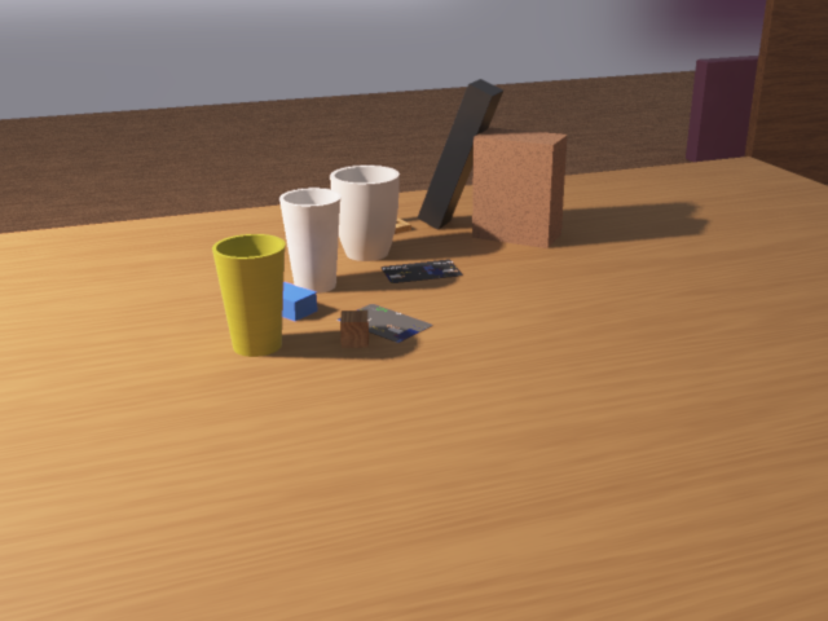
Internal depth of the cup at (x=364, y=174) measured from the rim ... 95 millimetres
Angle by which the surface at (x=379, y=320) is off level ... 0°
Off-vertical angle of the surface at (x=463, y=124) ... 0°
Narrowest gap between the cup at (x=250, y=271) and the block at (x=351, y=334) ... 55 millimetres
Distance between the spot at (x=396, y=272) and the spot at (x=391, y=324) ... 143 millimetres
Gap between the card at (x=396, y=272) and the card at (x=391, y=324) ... 62 millimetres
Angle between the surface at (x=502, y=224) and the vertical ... 0°
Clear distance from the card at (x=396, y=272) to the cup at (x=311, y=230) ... 60 millimetres
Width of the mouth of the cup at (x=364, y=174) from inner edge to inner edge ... 72 millimetres
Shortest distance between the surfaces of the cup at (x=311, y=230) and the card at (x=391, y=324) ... 61 millimetres
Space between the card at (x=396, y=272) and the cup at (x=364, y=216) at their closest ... 22 millimetres
